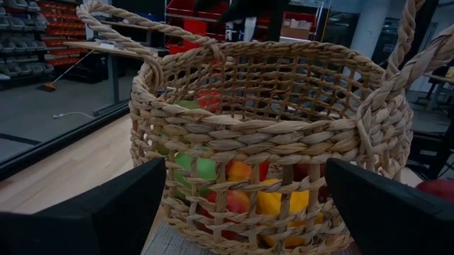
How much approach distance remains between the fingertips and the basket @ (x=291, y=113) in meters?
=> 0.260 metres
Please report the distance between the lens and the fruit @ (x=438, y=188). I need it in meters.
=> 0.352 metres
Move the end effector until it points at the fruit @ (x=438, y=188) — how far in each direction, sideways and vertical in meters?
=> 0.314 metres to the right, 0.150 metres down
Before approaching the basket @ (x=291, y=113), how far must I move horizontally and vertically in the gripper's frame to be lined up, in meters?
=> 0.089 metres to the right, 0.047 metres down
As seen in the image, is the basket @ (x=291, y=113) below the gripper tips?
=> no
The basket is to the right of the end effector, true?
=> yes
